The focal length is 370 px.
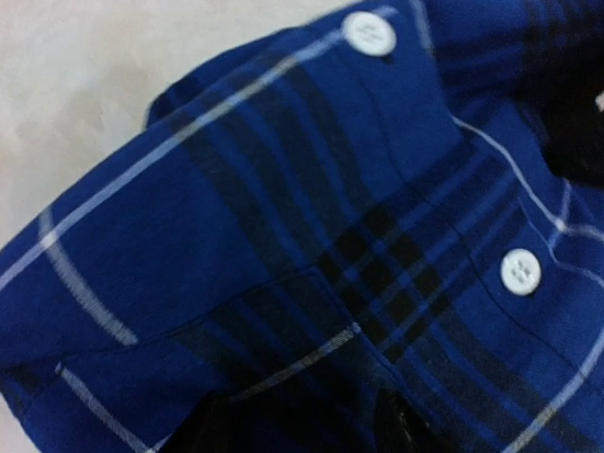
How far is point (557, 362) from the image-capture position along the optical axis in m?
0.08

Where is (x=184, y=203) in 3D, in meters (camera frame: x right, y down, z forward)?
(-0.024, -0.005, 0.073)

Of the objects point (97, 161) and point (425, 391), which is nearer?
point (425, 391)

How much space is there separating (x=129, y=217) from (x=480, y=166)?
98 mm

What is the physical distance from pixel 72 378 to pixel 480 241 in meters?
0.11

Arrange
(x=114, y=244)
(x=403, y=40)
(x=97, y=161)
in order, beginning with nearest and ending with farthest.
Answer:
(x=114, y=244)
(x=403, y=40)
(x=97, y=161)

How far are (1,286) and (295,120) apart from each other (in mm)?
75

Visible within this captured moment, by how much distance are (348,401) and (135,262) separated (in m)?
0.06

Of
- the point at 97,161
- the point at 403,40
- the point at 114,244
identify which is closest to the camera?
the point at 114,244

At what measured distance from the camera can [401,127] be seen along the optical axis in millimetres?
94

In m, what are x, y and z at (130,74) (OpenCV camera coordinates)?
(-0.066, -0.058, 0.125)

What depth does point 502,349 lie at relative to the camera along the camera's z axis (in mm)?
86

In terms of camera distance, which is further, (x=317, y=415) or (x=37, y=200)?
(x=37, y=200)

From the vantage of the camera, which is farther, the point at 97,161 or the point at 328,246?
the point at 97,161

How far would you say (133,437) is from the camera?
72 millimetres

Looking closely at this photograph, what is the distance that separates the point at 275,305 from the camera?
0.287 ft

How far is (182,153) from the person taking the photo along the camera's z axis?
72 mm

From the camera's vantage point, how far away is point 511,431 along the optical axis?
0.07 metres

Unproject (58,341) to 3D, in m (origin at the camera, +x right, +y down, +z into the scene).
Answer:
(-0.054, 0.026, 0.068)

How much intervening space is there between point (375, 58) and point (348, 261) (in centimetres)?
5.2

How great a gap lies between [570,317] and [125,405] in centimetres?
11.9

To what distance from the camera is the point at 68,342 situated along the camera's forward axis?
0.228ft

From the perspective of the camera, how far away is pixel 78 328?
0.07m
